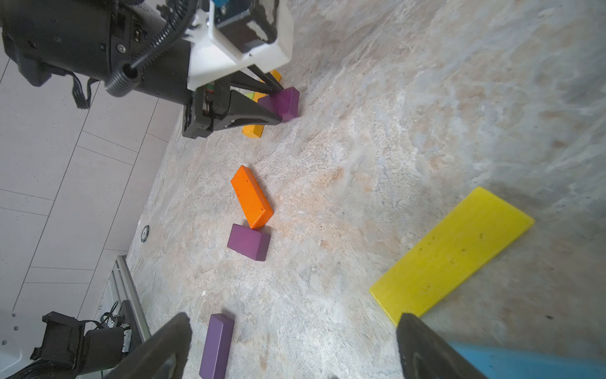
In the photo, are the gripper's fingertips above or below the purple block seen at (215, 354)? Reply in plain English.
In the photo, the gripper's fingertips are above the purple block seen at (215, 354).
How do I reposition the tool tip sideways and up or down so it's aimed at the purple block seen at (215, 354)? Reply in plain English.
8.7 centimeters to the left and 15.8 centimeters down, then it's aligned.
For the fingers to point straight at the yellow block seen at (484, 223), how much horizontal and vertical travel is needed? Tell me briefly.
Approximately 10.7 centimeters to the right and 2.4 centimeters up.
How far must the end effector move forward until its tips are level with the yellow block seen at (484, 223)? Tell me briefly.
4.0 centimeters from the fingertips.
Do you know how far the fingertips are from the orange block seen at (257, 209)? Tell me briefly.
Looks like 16.6 centimeters.
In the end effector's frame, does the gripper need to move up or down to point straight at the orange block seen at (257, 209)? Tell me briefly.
Move the gripper down.
